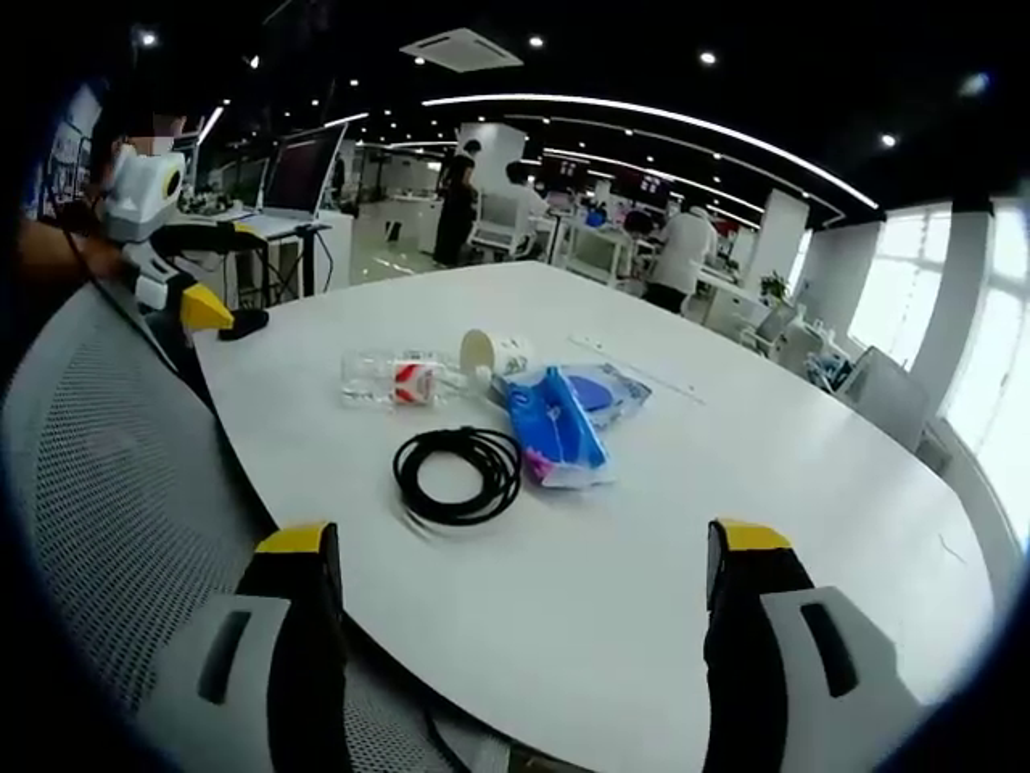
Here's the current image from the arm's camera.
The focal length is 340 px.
How long is the paper cup from one end to the other?
~95 mm.
Camera-wise, the paper cup or the bottle, which is closer?
The bottle.
With the gripper opened to 70 mm, will the paper cup fit between the fingers? Write 1 for yes and 0 for no.
1
What's the bottle's width?
~60 mm.
